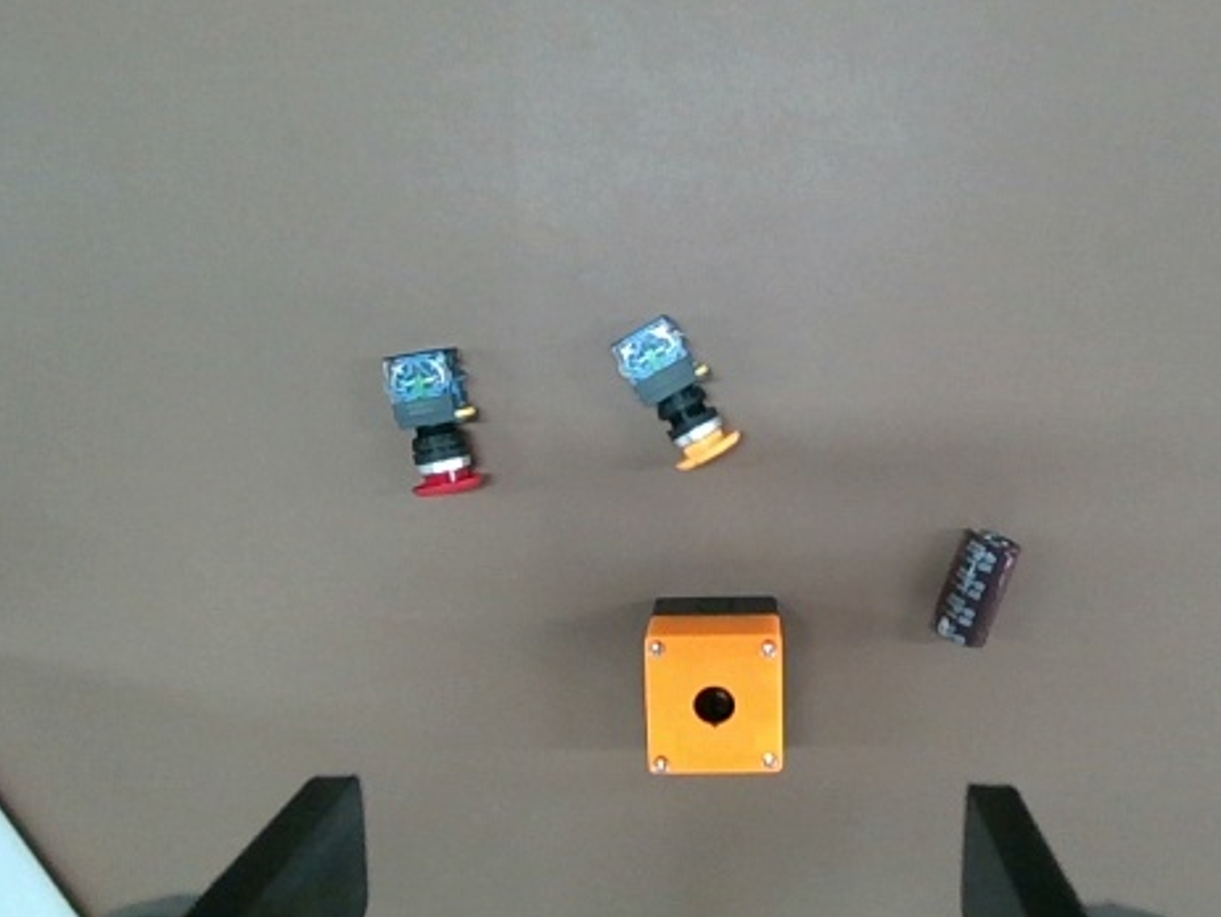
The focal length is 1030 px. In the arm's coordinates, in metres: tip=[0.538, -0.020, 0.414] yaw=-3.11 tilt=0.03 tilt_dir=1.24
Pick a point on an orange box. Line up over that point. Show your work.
Orange box: at (714, 646)
Spot straight below the gripper: (722, 441)
Gap right in the picture ~ -0.005 m
Gap up in the picture ~ -0.104 m
Picture right, in the arm's axes = (cos(yaw), sin(yaw)) = (cos(-3.11), sin(-3.11)) = (-1.000, -0.032)
Picture up, in the arm's axes = (-sin(yaw), cos(yaw)) = (0.032, -1.000)
Move = gap right * picture right + gap up * picture up = -0.005 * (-1.000, -0.032) + (-0.104) * (0.032, -1.000) = (0.002, 0.104) m
Goal = tip + move = (0.538, -0.020) + (0.002, 0.104) = (0.540, 0.084) m
Length of the move = sqrt(0.002**2 + 0.104**2) = 0.104 m
Lined up before the move (within 0.02 m)? 0.104 >= 0.02, so no
